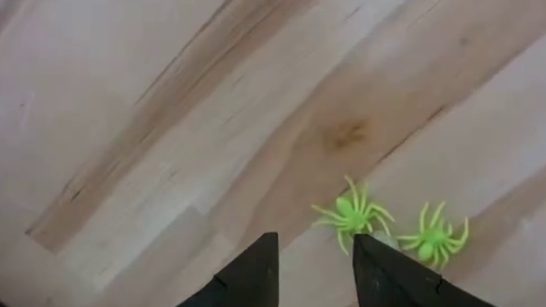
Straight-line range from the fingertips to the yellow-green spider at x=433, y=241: 0.070 meters.
